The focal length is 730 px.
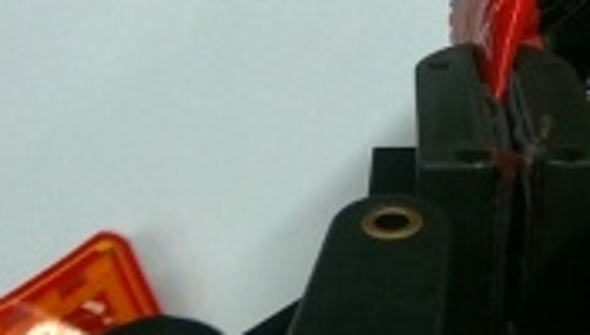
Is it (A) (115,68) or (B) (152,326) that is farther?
(A) (115,68)

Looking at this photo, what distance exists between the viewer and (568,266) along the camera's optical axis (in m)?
0.078

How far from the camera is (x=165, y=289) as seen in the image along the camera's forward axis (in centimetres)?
25.7

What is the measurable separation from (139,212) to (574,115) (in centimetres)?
21.4

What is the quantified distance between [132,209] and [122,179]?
0.014 m

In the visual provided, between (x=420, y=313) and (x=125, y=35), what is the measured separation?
0.284 meters

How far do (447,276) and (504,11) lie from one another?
45mm

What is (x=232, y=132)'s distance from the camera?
0.282m

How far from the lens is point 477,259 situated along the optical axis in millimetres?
81

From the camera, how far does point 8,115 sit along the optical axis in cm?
31.7

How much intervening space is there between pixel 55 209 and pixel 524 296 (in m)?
0.233

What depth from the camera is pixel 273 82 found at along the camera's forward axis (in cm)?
29.0

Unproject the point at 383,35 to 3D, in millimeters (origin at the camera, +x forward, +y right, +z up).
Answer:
(287, 36, 53)

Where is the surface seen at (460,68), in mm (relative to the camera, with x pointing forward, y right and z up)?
(97, 23, 14)

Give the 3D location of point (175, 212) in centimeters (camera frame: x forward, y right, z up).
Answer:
(27.1, -4.0, -1.5)

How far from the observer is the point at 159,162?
0.933 feet

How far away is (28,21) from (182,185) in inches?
4.99

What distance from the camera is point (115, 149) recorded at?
11.54 inches

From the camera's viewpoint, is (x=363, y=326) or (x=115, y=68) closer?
(x=363, y=326)

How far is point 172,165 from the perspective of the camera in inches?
11.10
